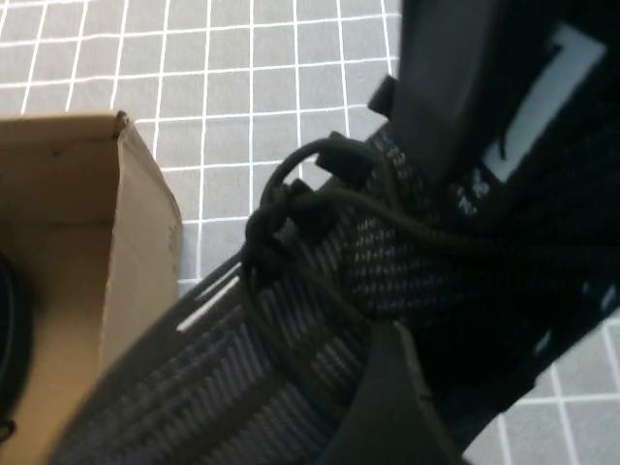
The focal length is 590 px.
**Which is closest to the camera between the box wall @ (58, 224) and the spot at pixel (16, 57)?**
The box wall @ (58, 224), it seems.

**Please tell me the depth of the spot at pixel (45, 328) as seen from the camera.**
Depth: 411 millimetres.

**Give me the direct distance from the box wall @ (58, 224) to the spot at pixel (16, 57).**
Somewhere around 182 millimetres.

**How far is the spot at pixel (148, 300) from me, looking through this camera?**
Its depth is about 344 millimetres.

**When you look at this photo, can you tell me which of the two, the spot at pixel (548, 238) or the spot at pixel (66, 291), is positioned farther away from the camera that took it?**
That's the spot at pixel (66, 291).

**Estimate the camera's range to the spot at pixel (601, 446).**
Its depth is about 356 millimetres.

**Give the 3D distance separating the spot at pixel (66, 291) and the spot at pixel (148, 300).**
approx 110 millimetres

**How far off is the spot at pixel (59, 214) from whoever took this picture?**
I'd say 428 millimetres.

